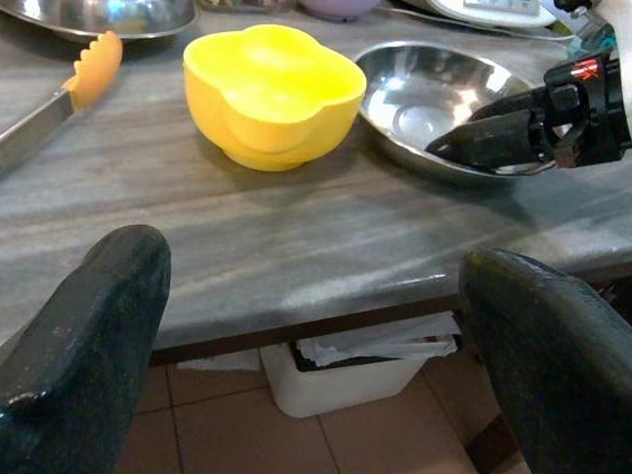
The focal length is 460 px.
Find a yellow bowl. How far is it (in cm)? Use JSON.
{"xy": [268, 91], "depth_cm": 30.0}
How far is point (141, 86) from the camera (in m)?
0.328
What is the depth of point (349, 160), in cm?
29.5
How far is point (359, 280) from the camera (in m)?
0.220
